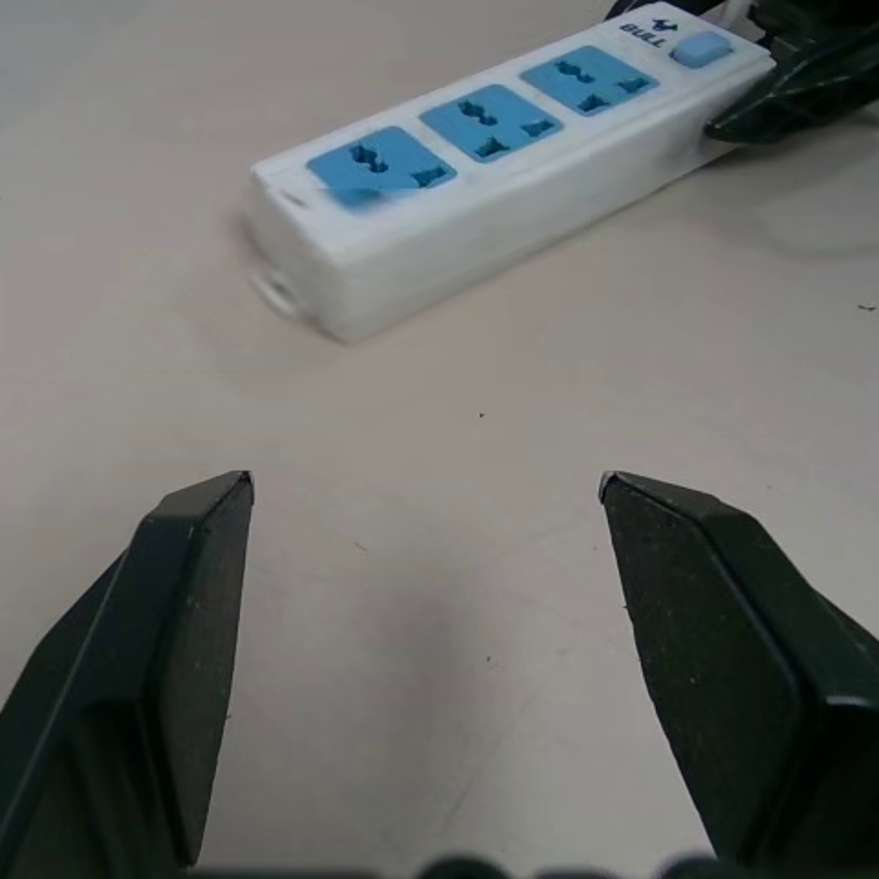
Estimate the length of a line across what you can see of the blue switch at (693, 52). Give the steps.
Actual span ≈ 1.8 cm
Endpoints: (676, 61), (725, 36)
Apparent span = √((725 - 676)² + (61 - 36)²) = 55 px
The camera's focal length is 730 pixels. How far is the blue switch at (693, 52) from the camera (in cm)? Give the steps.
Distance = focal length × actual span / apparent span = 730 × 1.8 / 55 = 23.9 cm
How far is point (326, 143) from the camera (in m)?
0.212
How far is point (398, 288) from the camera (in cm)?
20.2
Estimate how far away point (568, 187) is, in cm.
20.9
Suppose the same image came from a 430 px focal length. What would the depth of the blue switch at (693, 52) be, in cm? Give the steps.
Distance = focal length × actual span / apparent span = 430 × 1.8 / 55 = 14.1 cm
